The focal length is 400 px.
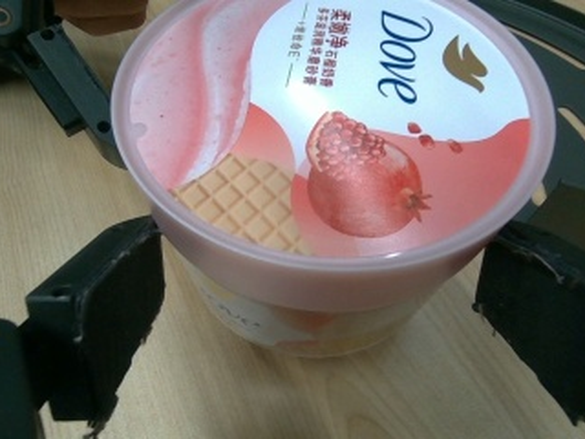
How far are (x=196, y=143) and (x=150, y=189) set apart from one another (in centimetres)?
1.2

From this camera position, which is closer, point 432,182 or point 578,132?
point 432,182

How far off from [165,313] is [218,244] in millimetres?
112

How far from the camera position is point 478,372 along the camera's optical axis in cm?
14.9

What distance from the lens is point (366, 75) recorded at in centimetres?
8.1

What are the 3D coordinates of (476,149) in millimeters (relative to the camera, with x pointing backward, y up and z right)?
(-71, 13, 33)

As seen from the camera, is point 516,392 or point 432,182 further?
point 516,392

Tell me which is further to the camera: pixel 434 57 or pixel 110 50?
pixel 110 50

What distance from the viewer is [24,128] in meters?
0.220

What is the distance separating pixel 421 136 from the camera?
0.240 feet

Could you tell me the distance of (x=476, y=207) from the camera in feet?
0.216

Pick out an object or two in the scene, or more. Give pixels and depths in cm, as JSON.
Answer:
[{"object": "tub", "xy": [333, 156], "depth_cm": 7.1}]

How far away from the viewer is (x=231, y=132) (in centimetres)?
7.5

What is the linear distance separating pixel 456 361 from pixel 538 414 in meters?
0.031

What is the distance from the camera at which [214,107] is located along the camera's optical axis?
78mm

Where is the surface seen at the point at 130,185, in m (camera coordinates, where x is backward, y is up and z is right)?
(-0.198, 0.017, -0.082)

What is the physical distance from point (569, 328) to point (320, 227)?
4.7 centimetres

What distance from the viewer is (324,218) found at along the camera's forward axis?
65 millimetres
